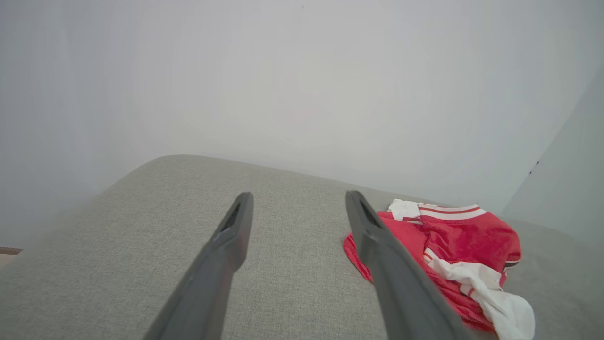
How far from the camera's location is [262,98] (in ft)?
1.91

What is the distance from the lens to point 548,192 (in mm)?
734

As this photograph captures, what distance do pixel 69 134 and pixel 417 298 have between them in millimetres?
900

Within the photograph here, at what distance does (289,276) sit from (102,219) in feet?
0.85

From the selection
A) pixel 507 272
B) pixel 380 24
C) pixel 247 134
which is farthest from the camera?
pixel 247 134

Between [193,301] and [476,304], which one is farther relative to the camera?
[476,304]

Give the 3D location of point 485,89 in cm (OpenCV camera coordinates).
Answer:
(48.5, -19.5, 59.6)

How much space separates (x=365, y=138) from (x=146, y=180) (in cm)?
51.8

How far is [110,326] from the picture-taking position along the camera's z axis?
0.20m

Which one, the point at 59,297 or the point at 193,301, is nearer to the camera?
the point at 193,301

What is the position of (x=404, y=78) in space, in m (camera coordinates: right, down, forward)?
(0.256, -0.214, 0.575)

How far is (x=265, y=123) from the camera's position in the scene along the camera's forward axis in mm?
611

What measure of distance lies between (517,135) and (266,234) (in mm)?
784

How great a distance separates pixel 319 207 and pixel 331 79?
1.103 feet

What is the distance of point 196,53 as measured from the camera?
0.54 meters

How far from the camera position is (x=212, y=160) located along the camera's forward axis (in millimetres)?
501

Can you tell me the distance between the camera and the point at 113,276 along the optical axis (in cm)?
23.3

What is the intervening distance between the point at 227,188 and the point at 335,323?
26.7 centimetres

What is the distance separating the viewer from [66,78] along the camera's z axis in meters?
0.55

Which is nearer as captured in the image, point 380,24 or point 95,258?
point 95,258

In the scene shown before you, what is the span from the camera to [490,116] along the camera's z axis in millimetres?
628

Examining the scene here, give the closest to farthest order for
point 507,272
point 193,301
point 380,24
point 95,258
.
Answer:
point 193,301 < point 95,258 < point 507,272 < point 380,24

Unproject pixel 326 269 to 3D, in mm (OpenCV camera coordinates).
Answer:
(29, 130, 282)
